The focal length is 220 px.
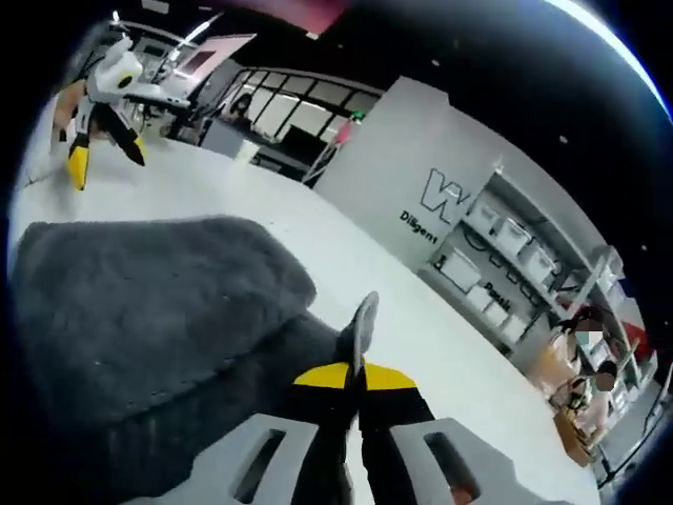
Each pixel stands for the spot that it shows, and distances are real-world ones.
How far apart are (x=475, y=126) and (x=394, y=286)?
2725 mm

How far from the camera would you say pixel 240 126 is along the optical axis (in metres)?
2.145

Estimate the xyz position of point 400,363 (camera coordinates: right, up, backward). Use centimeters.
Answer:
(7.2, -14.3, -28.9)

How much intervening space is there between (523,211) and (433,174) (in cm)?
114.3

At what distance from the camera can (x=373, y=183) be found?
2.608 m

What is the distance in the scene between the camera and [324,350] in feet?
0.700

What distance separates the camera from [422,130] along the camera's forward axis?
2.302m

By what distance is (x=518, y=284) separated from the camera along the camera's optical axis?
2.032m

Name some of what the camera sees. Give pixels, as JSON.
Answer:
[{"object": "towel", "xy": [137, 305]}]

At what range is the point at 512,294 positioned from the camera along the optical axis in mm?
2070

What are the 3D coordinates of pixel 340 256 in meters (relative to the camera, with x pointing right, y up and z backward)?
(-0.021, 0.015, -0.512)

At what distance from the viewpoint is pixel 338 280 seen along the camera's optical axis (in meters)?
0.399

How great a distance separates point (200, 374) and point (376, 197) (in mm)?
2699

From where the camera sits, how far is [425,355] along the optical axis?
0.353 m

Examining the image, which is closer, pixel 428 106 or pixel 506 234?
pixel 506 234

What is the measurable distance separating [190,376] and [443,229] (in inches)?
102.61

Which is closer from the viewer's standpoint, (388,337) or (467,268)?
(388,337)

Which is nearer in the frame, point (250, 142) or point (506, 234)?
point (250, 142)
